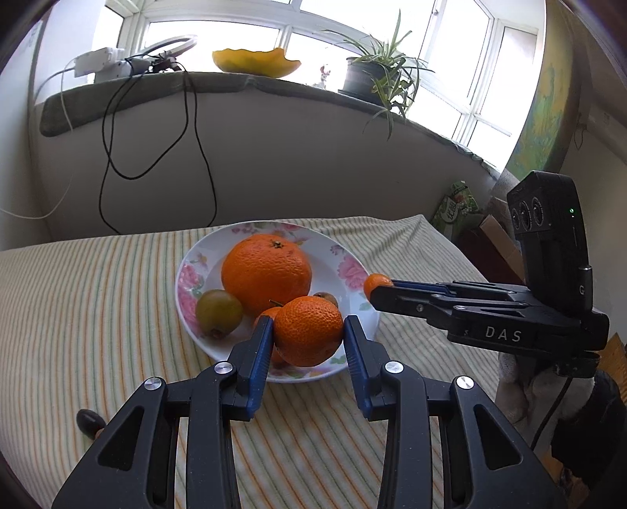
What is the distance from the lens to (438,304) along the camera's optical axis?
0.418ft

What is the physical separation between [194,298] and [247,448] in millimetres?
119

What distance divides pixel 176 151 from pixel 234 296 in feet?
1.151

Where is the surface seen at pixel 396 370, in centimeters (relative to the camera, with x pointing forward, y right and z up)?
(7.5, 3.1, -3.9)

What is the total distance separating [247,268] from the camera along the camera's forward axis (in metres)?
0.169

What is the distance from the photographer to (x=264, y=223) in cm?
26.1

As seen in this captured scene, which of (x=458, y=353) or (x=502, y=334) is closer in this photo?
(x=502, y=334)

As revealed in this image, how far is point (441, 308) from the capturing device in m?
0.123

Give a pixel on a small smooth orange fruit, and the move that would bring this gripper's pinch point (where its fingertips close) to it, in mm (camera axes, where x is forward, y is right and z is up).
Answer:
(376,281), offset (43, 50, 19)

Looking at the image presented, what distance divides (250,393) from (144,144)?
0.444 meters

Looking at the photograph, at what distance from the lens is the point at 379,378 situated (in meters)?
0.073

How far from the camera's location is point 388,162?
575 mm

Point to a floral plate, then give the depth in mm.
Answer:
(188,289), 175 mm

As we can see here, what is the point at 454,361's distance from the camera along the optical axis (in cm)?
21.1

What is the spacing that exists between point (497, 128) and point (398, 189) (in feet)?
5.437

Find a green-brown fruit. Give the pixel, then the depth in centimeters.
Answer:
[219, 311], 14.8 centimeters

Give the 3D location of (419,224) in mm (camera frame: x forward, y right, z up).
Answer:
(430, 213, 69)

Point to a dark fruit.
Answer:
[90, 422]

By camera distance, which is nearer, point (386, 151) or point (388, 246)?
point (388, 246)

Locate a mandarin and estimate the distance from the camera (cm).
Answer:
(308, 331), 10.6 cm

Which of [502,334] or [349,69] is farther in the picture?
[349,69]

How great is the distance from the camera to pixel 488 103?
1282 millimetres
